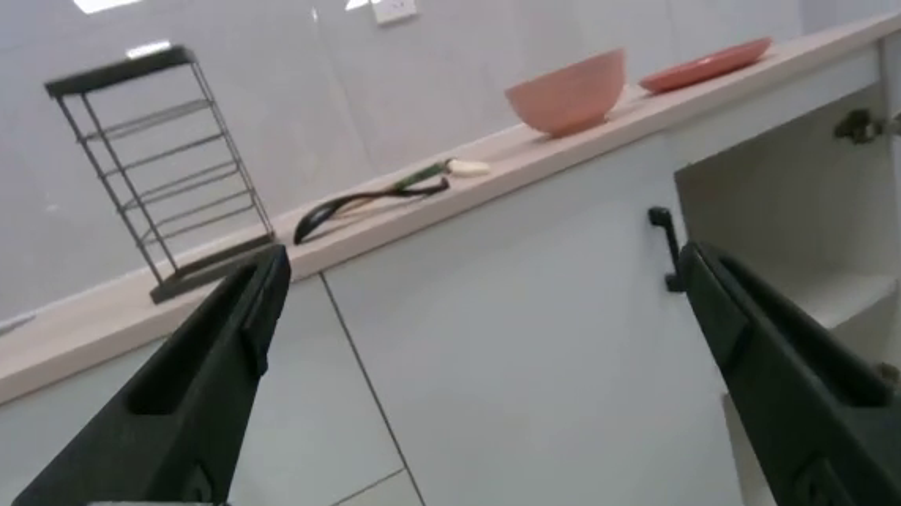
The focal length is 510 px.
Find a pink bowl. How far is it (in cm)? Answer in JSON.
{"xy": [564, 103], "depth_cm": 58.2}
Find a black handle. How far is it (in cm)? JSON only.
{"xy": [661, 219], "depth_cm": 55.9}
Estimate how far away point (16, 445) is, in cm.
40.8
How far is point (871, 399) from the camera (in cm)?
8.1
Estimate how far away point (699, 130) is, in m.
0.569
